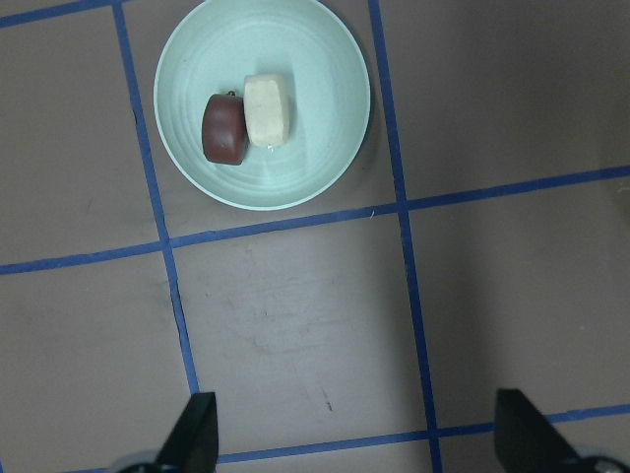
To line the gripper up with the pale green plate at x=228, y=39, it needs to move 0.097 metres to the left.
The camera sees the pale green plate at a depth of 0.431 metres.
